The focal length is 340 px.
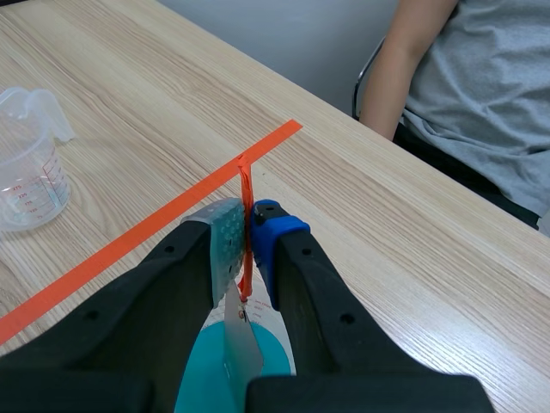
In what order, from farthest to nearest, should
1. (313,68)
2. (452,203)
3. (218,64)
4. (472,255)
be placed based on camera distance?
(313,68) > (218,64) > (452,203) > (472,255)

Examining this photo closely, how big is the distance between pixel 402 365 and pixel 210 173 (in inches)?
13.49

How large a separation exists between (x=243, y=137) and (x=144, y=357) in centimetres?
36.4

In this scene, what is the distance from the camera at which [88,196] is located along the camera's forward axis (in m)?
0.344

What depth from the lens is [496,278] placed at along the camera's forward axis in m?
0.334

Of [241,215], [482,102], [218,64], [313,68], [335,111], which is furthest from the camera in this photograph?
[313,68]

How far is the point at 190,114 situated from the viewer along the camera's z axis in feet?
1.419

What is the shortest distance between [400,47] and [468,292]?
47.4cm

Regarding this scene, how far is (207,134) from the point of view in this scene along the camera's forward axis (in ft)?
1.358

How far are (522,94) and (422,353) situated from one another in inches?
19.55

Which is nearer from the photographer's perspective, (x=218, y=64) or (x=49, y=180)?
(x=49, y=180)

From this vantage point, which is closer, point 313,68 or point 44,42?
point 44,42

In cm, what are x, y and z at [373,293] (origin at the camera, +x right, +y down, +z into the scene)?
(8.7, 8.2, 31.2)

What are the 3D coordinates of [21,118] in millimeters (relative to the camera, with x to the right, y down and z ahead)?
(-236, -79, 303)

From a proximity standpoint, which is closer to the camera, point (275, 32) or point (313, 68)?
point (275, 32)

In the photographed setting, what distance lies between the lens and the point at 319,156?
0.409 m

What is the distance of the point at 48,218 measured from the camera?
309mm

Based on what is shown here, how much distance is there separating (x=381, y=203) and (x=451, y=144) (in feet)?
1.053

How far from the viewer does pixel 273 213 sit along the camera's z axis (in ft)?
0.371

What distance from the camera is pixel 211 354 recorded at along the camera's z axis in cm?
23.2

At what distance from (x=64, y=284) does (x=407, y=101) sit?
0.640 meters

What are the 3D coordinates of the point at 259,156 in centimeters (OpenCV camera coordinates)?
(-2.5, -5.8, 40.0)

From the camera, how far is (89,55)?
1.596 ft
